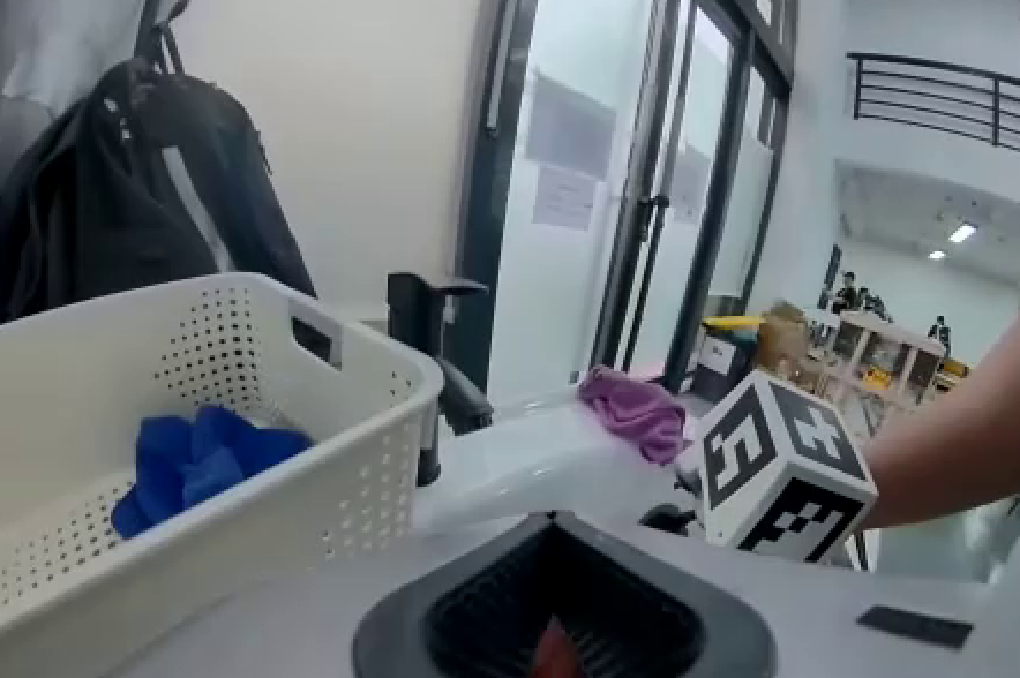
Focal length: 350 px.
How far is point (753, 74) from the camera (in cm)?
186.2
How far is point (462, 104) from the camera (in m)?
0.93
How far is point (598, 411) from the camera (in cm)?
42.9
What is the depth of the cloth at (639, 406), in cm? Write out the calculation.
Actual span ≈ 7.3 cm
Endpoints: (616, 435), (655, 386)
Apparent span = sqrt((655 - 616)^2 + (435 - 386)^2) = 63 px
Distance = focal length * actual span / apparent span = 350 * 7.3 / 63 = 40.6 cm
